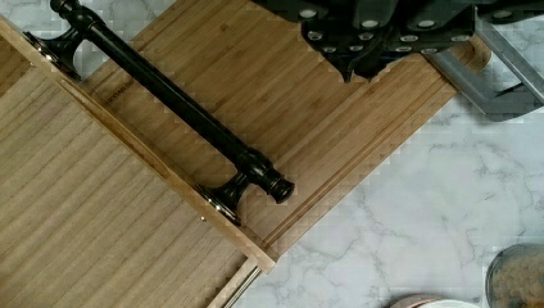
* **estimated depth of the surface at x=196, y=225 (millimeters):** 408
* **direct distance the drawer @ x=84, y=212–the surface at x=358, y=155 (millimeters):** 294
* **the drawer @ x=84, y=212 depth value (millimeters):** 414
* **camera depth of the cutting board @ x=308, y=121 (millimeters):** 432
* **camera range to the surface at x=318, y=250 (millimeters):** 428
* **distance from camera to the surface at x=30, y=141 (millimeters):** 426
* **distance camera to the surface at x=322, y=225 (millimeters):** 432
